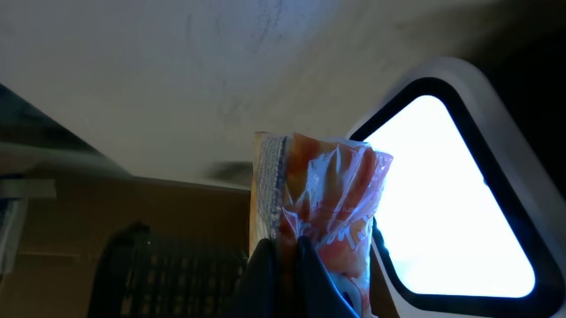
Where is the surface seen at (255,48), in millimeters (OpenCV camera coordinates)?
(-15, -67, 175)

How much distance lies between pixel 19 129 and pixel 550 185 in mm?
1074

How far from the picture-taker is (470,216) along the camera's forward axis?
96mm

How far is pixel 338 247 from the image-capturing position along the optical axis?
0.302 ft

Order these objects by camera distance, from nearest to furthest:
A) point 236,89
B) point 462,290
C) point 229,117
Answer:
point 462,290 → point 236,89 → point 229,117

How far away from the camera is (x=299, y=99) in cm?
24.2

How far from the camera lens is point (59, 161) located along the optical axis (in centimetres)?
79.9

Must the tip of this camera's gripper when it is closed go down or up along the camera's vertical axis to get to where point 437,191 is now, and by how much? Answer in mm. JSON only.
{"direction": "up", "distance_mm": 22}

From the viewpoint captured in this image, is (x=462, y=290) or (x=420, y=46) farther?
(x=420, y=46)

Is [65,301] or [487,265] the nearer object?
[487,265]

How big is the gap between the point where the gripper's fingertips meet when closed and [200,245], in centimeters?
48.3

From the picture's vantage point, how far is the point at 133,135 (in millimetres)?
417

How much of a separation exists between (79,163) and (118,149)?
0.394 m

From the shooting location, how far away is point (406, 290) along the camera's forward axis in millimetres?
128

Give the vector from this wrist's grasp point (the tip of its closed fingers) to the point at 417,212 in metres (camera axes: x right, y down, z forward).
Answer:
(0.057, -0.012, 0.023)

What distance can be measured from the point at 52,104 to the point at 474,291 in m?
0.401

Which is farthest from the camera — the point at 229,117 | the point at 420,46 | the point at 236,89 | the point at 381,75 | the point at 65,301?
the point at 65,301

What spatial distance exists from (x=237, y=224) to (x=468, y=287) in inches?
32.45

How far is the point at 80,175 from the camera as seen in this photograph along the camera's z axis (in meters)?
0.806

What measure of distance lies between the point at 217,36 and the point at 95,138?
0.388 m

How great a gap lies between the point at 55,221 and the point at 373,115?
36.50 inches

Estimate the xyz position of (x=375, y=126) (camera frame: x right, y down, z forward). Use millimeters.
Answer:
(46, -15, 138)

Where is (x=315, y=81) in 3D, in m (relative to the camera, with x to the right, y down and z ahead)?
(0.025, -0.055, 0.209)

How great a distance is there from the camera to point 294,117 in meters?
0.280

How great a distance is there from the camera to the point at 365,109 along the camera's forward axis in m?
0.246

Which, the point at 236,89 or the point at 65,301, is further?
the point at 65,301

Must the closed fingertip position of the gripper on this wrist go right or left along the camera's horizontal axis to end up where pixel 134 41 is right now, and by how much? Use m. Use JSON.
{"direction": "left", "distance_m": 0.092}
